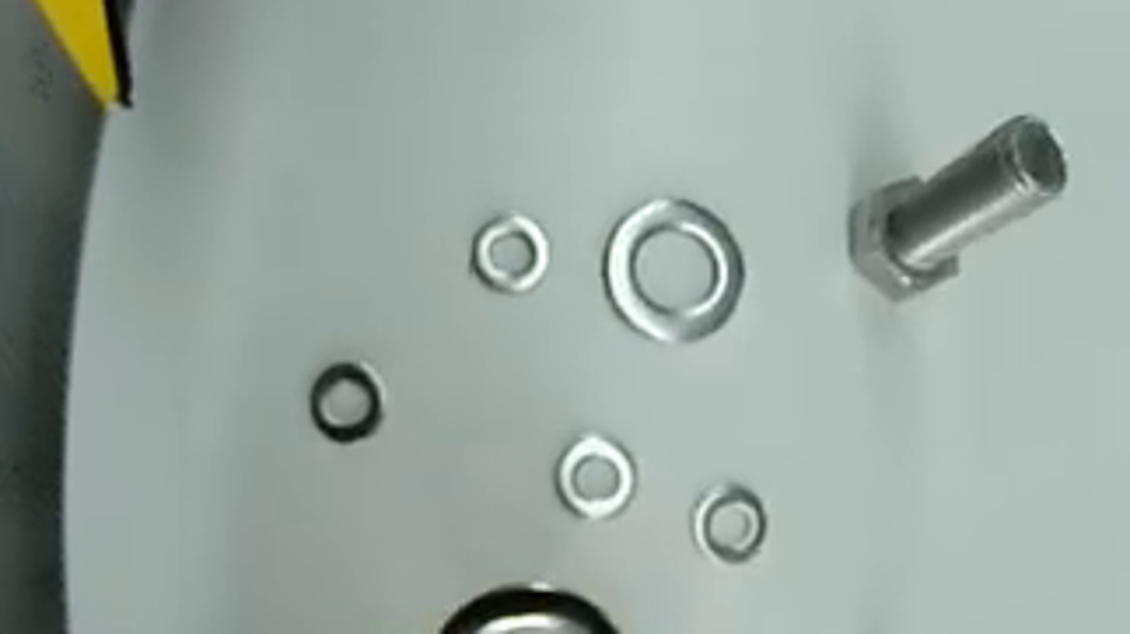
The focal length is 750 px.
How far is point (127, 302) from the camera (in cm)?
18.6
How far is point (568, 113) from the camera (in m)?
0.193
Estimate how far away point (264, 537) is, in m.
0.176
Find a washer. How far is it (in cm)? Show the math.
Position in the image: (662, 324)
Endpoints: (675, 201), (675, 341)
Apparent size = 341 - 201 = 140 px
Physical size ≈ 3.7 cm
Distance from the camera = focal length * physical size / apparent size = 750 * 3.7 / 140 = 19.8 cm
